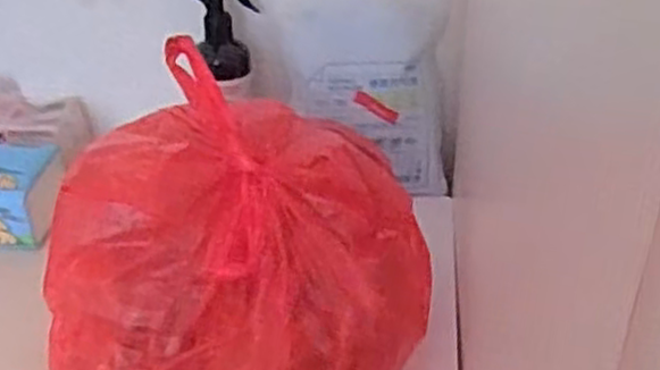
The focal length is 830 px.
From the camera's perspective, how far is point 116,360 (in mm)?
544

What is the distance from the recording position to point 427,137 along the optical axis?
79.8 cm

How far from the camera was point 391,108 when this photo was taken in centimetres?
78.7

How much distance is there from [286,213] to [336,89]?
0.864ft

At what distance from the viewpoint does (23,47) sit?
0.861 m

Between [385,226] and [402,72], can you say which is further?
[402,72]

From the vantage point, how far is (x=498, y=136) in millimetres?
729

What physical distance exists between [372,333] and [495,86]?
0.300 metres

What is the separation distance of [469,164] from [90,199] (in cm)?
33.5

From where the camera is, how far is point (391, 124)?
2.596 feet

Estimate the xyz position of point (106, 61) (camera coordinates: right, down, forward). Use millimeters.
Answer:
(-219, -120, 841)

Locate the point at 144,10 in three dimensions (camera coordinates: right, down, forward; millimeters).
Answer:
(-174, -163, 811)

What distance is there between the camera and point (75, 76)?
0.858 m

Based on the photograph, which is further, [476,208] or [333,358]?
[476,208]

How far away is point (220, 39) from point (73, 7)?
0.155m

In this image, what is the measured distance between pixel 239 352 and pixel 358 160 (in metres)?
0.151

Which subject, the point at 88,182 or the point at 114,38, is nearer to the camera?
the point at 88,182

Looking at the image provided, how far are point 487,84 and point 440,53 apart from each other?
80mm

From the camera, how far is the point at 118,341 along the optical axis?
548mm

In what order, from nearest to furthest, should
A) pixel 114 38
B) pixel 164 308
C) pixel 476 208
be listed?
pixel 164 308
pixel 476 208
pixel 114 38

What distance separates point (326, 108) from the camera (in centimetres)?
78.1

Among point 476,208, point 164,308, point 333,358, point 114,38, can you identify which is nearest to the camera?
point 333,358

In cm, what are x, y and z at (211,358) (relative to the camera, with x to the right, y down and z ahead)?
(-7.0, 10.3, 49.5)
